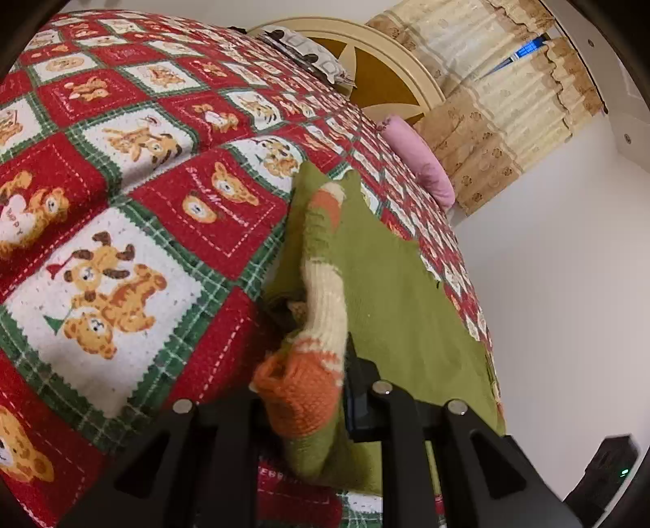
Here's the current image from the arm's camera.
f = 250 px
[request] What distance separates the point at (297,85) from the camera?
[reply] It's roughly 53.5 cm from the lens.
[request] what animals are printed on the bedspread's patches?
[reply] teddy bears
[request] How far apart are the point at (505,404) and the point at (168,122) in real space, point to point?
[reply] Looks like 174.9 cm.
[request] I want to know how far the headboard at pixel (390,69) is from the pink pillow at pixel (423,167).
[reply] 77.5 cm
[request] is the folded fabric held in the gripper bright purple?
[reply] no, it's olive green
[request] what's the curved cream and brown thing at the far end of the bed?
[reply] a headboard
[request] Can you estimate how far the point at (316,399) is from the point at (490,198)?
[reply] Around 200.6 cm.
